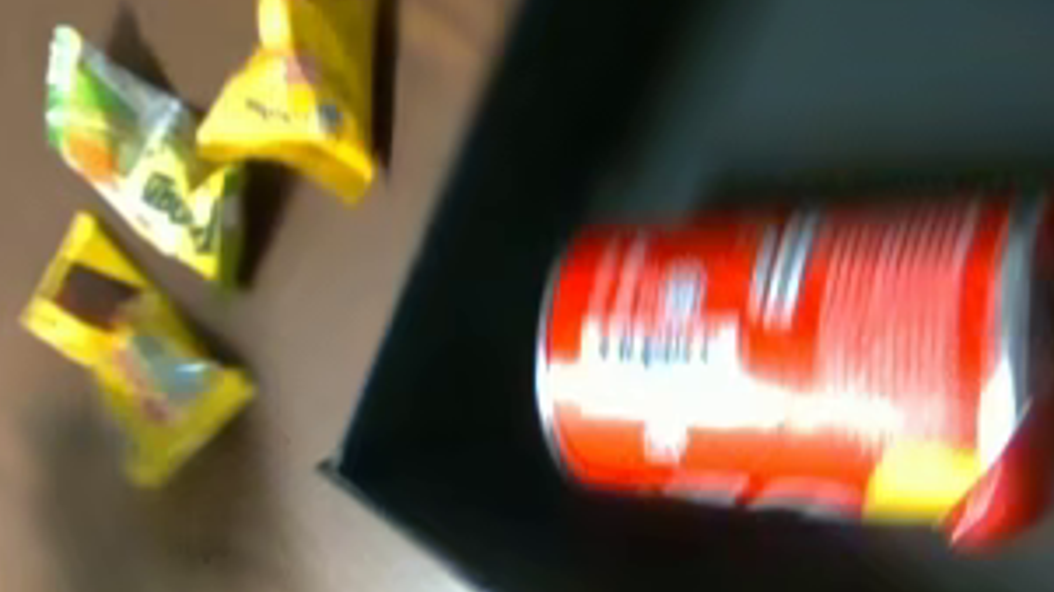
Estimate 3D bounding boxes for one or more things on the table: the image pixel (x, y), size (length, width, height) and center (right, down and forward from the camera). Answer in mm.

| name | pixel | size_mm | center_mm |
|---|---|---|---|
| yellow candy wrapper | [127, 138] | [121, 42, 26] | [-139, -53, 420] |

